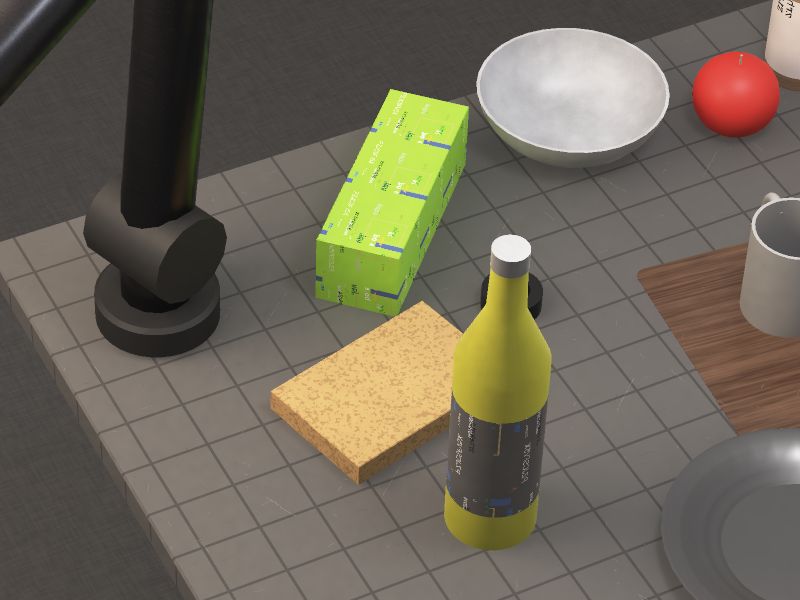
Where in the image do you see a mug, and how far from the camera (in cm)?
(773, 268), 252.4 cm

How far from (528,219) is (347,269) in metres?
0.206

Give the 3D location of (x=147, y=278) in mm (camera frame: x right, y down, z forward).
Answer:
(-211, -18, 2462)

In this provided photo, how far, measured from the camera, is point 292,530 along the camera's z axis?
7.860 feet

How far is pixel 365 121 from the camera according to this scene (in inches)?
149.02

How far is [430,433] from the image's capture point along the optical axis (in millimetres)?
2466

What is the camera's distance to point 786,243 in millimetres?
2598

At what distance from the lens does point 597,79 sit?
2789 mm

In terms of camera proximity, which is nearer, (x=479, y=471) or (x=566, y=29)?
(x=479, y=471)

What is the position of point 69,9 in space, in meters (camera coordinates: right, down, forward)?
(-0.244, -0.214, 2.168)

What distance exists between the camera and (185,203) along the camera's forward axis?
2.453 metres

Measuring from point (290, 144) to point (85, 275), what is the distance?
1.168m

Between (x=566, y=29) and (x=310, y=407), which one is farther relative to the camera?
(x=566, y=29)

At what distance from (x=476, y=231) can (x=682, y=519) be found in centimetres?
39.0

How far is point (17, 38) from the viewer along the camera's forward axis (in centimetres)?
214.1

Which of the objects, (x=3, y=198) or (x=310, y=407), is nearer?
(x=310, y=407)

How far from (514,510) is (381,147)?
0.422m

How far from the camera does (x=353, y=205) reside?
2573 millimetres

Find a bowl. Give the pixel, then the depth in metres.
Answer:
(572, 96), 2.789 metres
